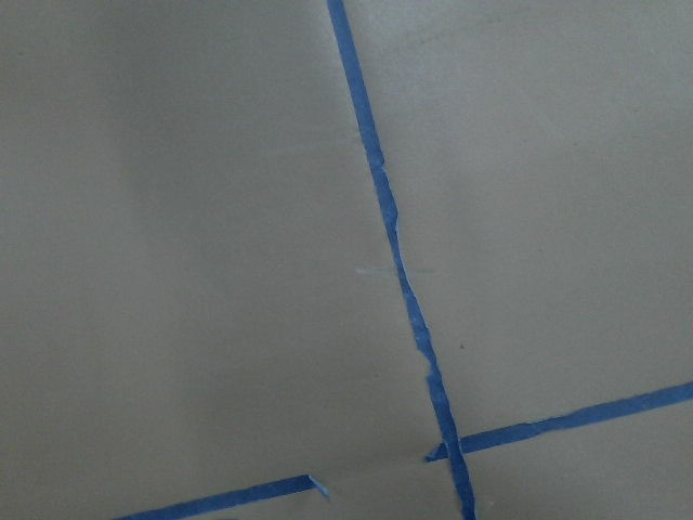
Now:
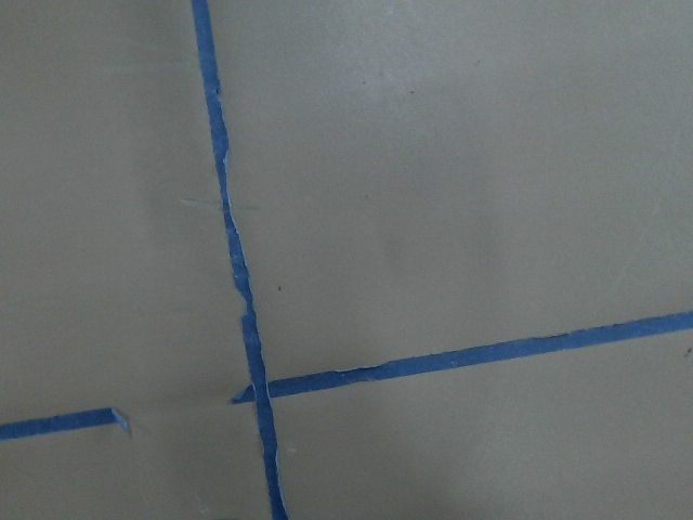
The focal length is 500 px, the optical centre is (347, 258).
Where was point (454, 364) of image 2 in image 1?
[645, 407]
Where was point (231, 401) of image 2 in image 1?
[424, 459]
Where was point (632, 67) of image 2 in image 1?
out of view
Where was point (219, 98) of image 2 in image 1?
[383, 168]
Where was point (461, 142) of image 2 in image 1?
[629, 188]
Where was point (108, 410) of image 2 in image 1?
[305, 476]
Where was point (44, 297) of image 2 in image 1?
[233, 372]
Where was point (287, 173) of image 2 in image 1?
[457, 234]
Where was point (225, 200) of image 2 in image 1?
[399, 266]
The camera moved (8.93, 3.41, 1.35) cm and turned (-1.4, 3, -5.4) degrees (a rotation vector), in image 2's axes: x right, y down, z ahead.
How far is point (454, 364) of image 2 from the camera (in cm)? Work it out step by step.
In image 1: (645, 407)
Lens distortion: small
Without the rotation = (645, 407) rotated by (1.4, -3, 5.4) degrees = (595, 415)
Disparity in x = 595 - 454 = 141 px
Pixels from centre = 595 - 347 = 248 px
Depth = (focal length × move right - pixels from centre × move ahead) / disparity = (500 × 8.93 - 248 × 1.35) / 141 = (4465 - 334.8) / 141 = 4130.2 / 141 = 29.3 cm
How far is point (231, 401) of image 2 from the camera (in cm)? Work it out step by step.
In image 1: (424, 459)
Lens distortion: small
Without the rotation = (424, 459) rotated by (1.4, -3, 5.4) degrees = (378, 449)
Disparity in x = 378 - 231 = 147 px
Pixels from centre = 378 - 347 = 31 px
Depth = (focal length × move right - pixels from centre × move ahead) / disparity = (500 × 8.93 - 31 × 1.35) / 147 = (4465 - 41.85) / 147 = 4423.15 / 147 = 30.1 cm
